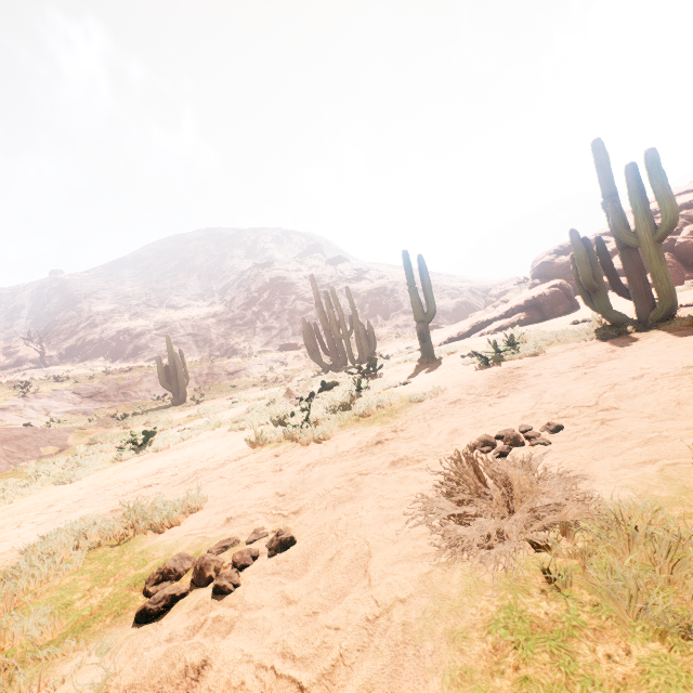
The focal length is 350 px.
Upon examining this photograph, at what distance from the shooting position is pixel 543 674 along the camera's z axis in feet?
3.27

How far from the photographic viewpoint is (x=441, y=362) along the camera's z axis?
10031mm

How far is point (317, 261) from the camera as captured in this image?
7244cm

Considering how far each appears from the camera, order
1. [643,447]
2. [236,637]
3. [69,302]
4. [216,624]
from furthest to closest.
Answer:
[69,302]
[643,447]
[216,624]
[236,637]

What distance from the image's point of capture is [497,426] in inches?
127

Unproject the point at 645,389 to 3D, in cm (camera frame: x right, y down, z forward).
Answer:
(279, 40, 323)

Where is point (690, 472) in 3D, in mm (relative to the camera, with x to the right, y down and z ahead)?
(1766, 648, 1780)

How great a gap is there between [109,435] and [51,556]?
11.0 meters

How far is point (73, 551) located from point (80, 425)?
59.1 ft

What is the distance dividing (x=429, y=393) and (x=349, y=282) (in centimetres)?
5497

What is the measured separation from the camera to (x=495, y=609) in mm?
1253

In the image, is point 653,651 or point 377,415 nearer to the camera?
point 653,651

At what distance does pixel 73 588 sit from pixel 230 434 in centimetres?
482

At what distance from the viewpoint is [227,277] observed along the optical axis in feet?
245

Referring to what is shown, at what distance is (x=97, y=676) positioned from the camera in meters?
1.45

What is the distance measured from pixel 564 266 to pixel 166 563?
2151 centimetres

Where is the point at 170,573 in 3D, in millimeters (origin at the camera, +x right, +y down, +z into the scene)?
(-1035, 1335, 2039)

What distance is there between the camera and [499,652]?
1123mm

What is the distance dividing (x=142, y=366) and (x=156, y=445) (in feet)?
104

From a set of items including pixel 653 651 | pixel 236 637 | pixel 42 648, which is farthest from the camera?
pixel 42 648

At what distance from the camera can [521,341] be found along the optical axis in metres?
9.20

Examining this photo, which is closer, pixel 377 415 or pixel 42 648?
pixel 42 648

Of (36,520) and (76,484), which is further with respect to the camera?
(76,484)
